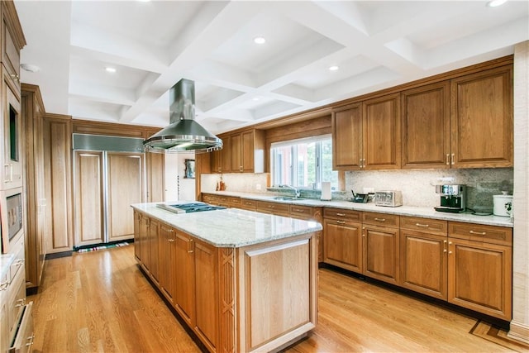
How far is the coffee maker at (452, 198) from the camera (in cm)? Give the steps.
Edges: (435, 192), (466, 192)
Physical span ~ 31.2 cm
Span in the image = 466 - 435 = 31 px
Focal length ~ 270 px
Depth = focal length * physical span / span in the image = 270 * 31.2 / 31 = 271.7 cm
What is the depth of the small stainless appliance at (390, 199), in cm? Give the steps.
Edges: (374, 198), (402, 198)
Physical span ~ 34.8 cm
Span in the image = 402 - 374 = 28 px
Depth = focal length * physical span / span in the image = 270 * 34.8 / 28 = 335.6 cm
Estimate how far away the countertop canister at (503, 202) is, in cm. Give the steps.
Edges: (502, 191), (502, 216)
Physical span ~ 23.1 cm
Span in the image = 216 - 191 = 25 px
Depth = focal length * physical span / span in the image = 270 * 23.1 / 25 = 249.5 cm
